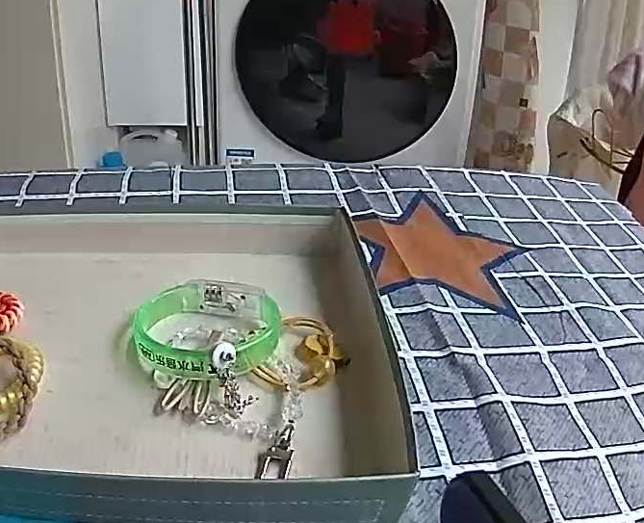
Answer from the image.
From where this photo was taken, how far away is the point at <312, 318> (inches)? 13.1 inches
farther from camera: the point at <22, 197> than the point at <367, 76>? no
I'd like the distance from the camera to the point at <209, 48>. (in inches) 45.7 inches
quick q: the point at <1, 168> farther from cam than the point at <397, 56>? no
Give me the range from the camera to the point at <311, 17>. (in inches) 47.1 inches
